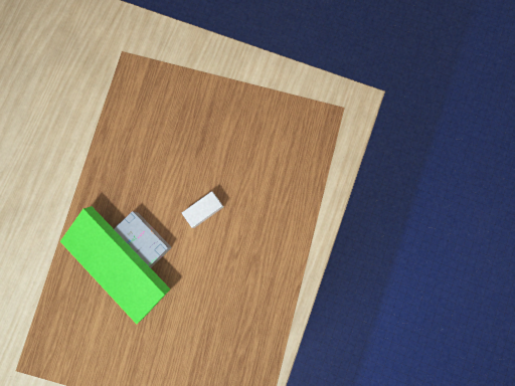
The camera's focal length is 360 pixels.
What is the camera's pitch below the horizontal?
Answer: About 83°
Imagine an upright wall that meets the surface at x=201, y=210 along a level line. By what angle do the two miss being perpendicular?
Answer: About 0°
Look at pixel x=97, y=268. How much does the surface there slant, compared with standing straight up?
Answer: About 65°
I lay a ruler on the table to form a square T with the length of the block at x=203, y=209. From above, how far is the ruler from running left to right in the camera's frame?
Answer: About 54°
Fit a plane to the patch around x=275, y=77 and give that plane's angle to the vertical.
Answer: About 90°
